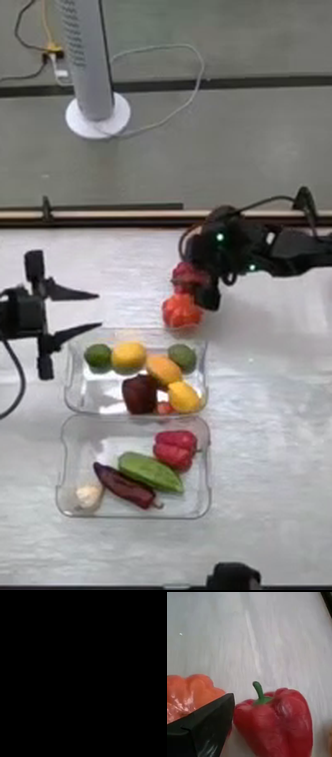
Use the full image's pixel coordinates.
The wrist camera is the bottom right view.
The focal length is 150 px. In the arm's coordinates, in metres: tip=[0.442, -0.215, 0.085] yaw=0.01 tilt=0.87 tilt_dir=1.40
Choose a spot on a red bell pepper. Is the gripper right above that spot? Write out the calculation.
Red bell pepper: pixel (276, 720)
Spot straight below the gripper: (279, 706)
Gap right in the picture ~ -0.002 m
Gap up in the picture ~ -0.010 m
Picture right, in the arm's axes = (cos(yaw), sin(yaw)) = (cos(0.01), sin(0.01)) = (1.000, 0.010)
Picture up, in the arm's axes = (-sin(yaw), cos(yaw)) = (-0.010, 1.000)
Move = gap right * picture right + gap up * picture up = -0.002 * (1.000, 0.010) + (-0.010) * (-0.010, 1.000) = (-0.002, -0.010) m
Target = tip + move = (0.442, -0.215) + (-0.002, -0.010) = (0.440, -0.225) m
Length of the move = sqrt((-0.002)**2 + (-0.010)**2) = 0.010 m
Lined up (within 0.02 m)? 0.010 < 0.02, so yes
